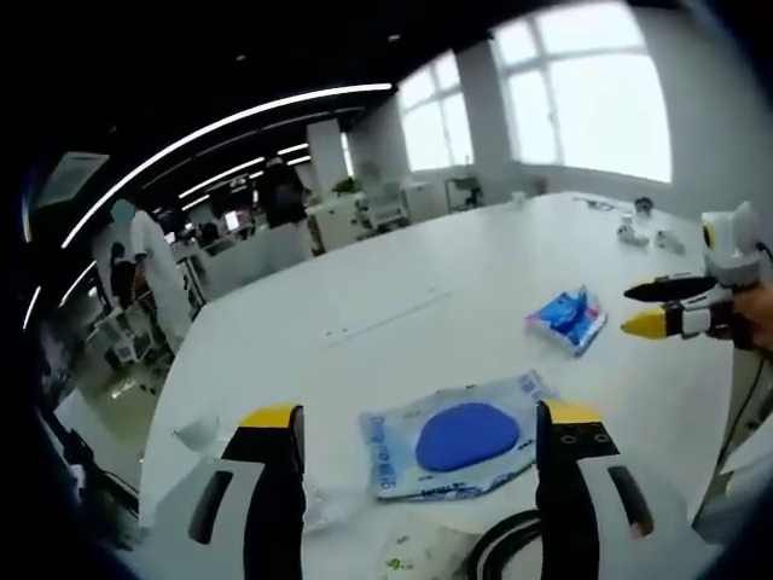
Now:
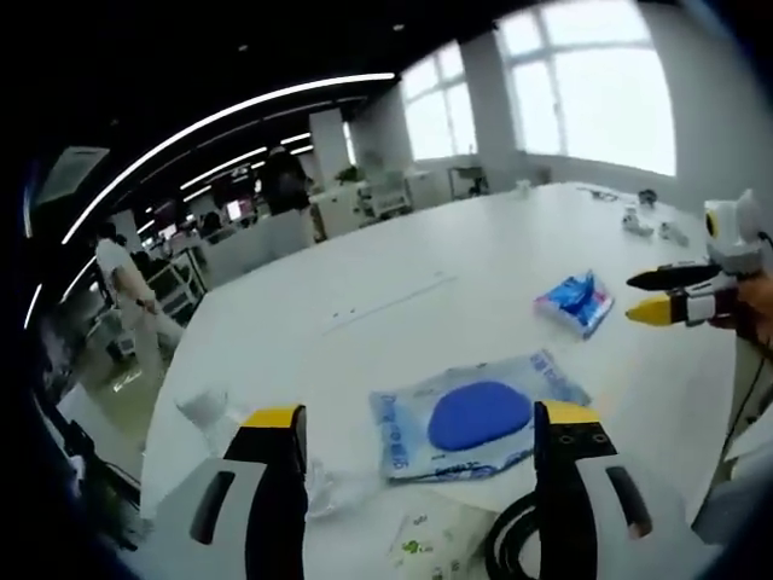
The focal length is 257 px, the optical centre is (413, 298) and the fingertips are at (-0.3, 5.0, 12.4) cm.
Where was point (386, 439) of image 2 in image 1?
[375, 459]
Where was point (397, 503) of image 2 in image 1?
[384, 521]
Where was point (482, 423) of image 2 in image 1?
[469, 445]
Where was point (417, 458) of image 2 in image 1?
[404, 478]
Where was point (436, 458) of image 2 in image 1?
[423, 479]
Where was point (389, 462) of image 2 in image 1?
[377, 481]
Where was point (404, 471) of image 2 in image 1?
[391, 491]
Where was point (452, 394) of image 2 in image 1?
[440, 415]
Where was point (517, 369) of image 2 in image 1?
[505, 390]
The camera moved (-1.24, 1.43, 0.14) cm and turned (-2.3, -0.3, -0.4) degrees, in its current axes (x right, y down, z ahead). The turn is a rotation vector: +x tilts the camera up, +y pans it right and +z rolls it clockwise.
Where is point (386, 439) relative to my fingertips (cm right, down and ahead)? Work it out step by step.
In image 1: (375, 459)
Lens distortion: too large to triangulate
Estimated depth ≈ 22.3 cm
Right of the camera ≈ -2.6 cm
Down from the camera ≈ 13.8 cm
From the fingertips = (right, down, depth) − fingertips = (-2.6, 13.8, 22.3) − (-0.3, 5.0, 12.4) = (-2.3, 8.8, 9.9) cm
If I closed now, would that point be between the fingertips? no
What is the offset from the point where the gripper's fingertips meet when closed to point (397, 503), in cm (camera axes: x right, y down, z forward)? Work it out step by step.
In image 1: (384, 521)
Lens distortion: too large to triangulate
Estimated depth ≈ 17.9 cm
Right of the camera ≈ -1.4 cm
Down from the camera ≈ 18.7 cm
From the fingertips = (right, down, depth) − fingertips = (-1.4, 18.7, 17.9) − (-0.3, 5.0, 12.4) = (-1.1, 13.7, 5.5) cm
If I closed now, would that point be between the fingertips? no
